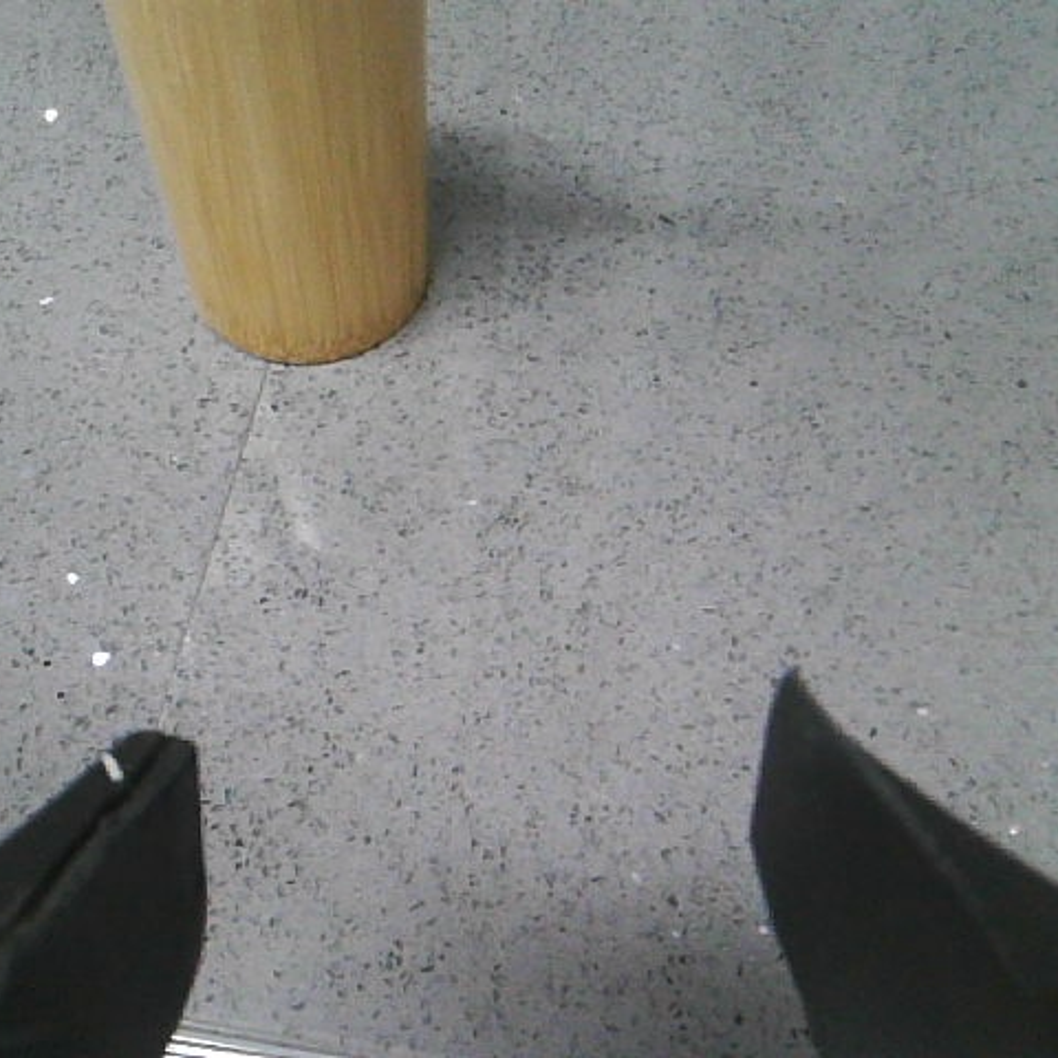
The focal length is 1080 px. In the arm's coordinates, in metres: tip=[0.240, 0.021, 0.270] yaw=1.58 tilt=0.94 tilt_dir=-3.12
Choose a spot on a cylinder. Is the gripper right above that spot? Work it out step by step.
Cylinder: at (278, 109)
Where the gripper would land: (495, 1023)
Error right in the picture ≈ -0.046 m
Error up in the picture ≈ 0.188 m
Picture right, in the arm's axes = (cos(yaw), sin(yaw)) = (cos(1.58), sin(1.58)) = (-0.009, 1.000)
Picture up, in the arm's axes = (-sin(yaw), cos(yaw)) = (-1.000, -0.009)
Move = error right × picture right + error up × picture up = -0.046 × (-0.009, 1.000) + 0.188 × (-1.000, -0.009) = (-0.188, -0.048) m
Goal = tip + move = (0.240, 0.021) + (-0.188, -0.048) = (0.052, -0.027) m
Distance to move = √((-0.188)² + (-0.048)²) = 0.194 m
Lined up (within 0.02 m)? 0.194 ≥ 0.02, so no
